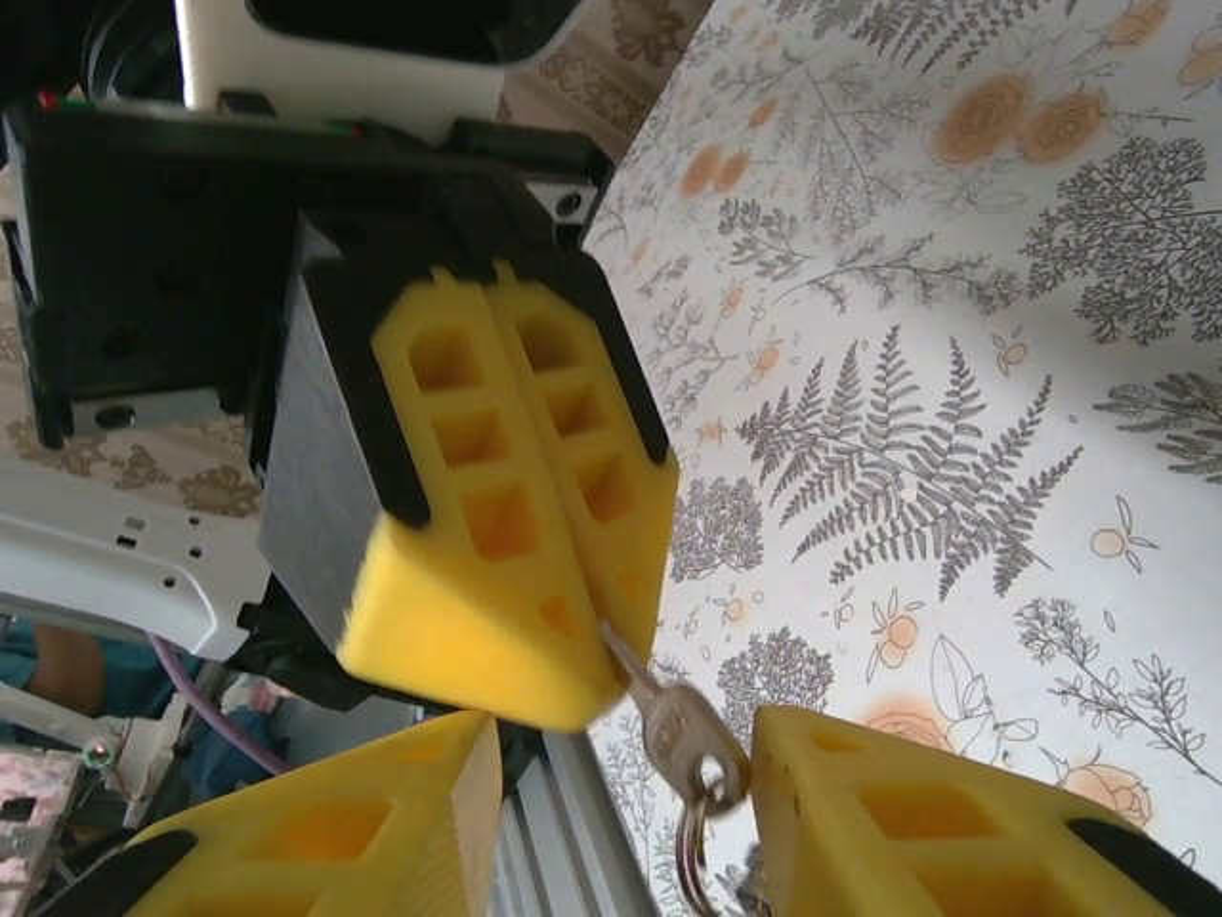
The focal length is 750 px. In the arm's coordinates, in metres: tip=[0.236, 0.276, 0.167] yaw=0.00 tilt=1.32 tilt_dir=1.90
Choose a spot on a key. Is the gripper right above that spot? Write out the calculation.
Key: pixel (673, 730)
Where the gripper would land: (648, 748)
Error right in the image ≈ 0.005 m
Error up in the image ≈ 0.001 m
Image right, in the arm's axes = (cos(yaw), sin(yaw)) = (cos(0.00), sin(0.00)) = (1.000, 0.000)
Image up, in the arm's axes = (-sin(yaw), cos(yaw)) = (0.000, 1.000)
Move = error right * image right + error up * image up = 0.005 * (1.000, 0.000) + 0.001 * (0.000, 1.000) = (0.005, 0.001) m
New position = tip + move = (0.236, 0.276) + (0.005, 0.001) = (0.241, 0.277) m
Distance to move = sqrt(0.005^2 + 0.001^2) = 0.005 m
Lined up (within 0.02 m)? 0.005 < 0.02, so yes
